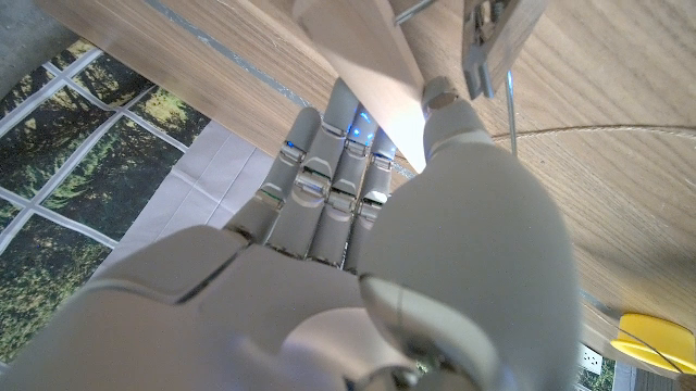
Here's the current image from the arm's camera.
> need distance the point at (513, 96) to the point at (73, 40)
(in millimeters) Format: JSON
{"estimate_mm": 738}
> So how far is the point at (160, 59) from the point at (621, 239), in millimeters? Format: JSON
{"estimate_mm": 645}
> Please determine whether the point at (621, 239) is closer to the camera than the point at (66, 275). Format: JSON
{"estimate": true}
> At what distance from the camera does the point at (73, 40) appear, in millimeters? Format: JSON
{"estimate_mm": 460}
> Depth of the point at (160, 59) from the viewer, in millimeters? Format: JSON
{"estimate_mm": 384}
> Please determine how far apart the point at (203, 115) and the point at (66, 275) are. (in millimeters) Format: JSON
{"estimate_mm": 346}
